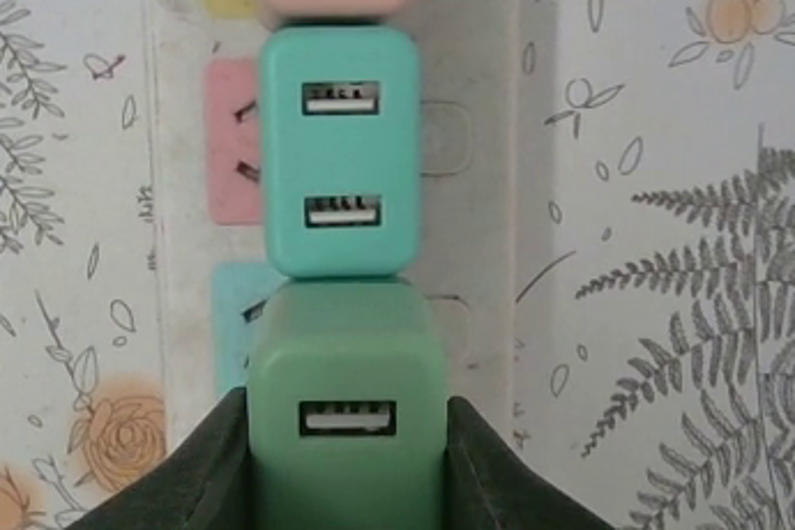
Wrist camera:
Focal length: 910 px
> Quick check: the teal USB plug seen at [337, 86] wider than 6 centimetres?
No
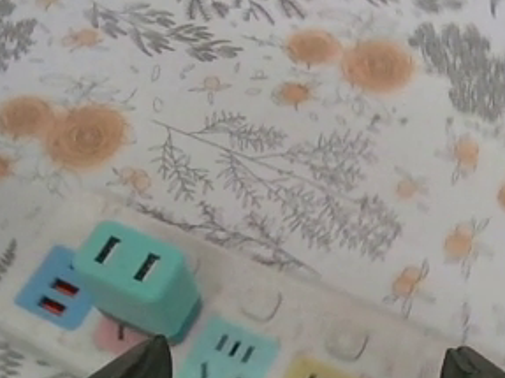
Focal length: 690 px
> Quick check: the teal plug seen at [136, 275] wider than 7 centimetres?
No
